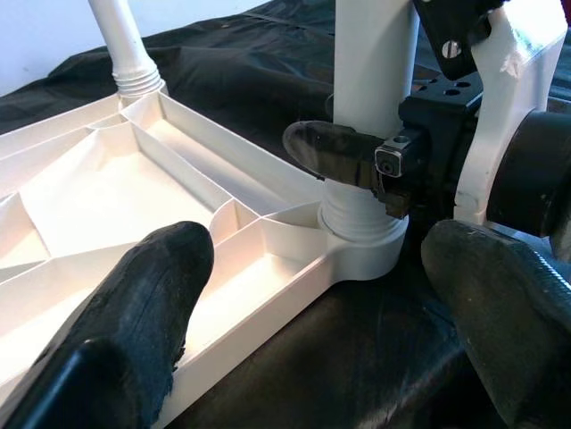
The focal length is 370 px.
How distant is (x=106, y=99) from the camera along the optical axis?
372 mm

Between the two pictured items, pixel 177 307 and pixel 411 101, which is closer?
pixel 177 307

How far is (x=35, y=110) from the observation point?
1.431ft

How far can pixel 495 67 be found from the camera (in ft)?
0.368

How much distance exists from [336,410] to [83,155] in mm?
305

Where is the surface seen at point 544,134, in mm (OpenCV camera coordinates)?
(86, -27, 119)

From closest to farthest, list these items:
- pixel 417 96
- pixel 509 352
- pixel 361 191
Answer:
pixel 509 352 → pixel 417 96 → pixel 361 191

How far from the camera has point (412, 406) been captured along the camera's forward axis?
181 millimetres

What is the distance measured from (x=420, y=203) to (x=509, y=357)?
0.328 ft

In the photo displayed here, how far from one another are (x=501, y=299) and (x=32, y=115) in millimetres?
517

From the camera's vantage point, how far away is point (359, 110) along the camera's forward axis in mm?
168

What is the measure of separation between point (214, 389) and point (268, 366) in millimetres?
30

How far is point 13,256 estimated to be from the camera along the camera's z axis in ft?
0.796

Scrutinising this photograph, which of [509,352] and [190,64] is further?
[190,64]

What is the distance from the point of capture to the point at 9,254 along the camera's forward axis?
244 mm

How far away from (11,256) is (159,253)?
9.13 inches

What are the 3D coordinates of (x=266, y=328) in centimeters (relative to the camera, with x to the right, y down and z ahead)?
(-1.3, 6.3, 19.9)

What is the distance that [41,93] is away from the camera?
0.463 metres

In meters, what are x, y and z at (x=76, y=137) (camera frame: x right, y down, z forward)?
(-0.205, -0.074, 0.342)

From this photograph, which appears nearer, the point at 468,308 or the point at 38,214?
the point at 468,308

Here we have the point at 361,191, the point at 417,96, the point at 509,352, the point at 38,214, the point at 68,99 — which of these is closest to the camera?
the point at 509,352

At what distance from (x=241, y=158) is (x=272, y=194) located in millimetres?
48

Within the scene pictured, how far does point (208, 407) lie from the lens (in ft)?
0.597
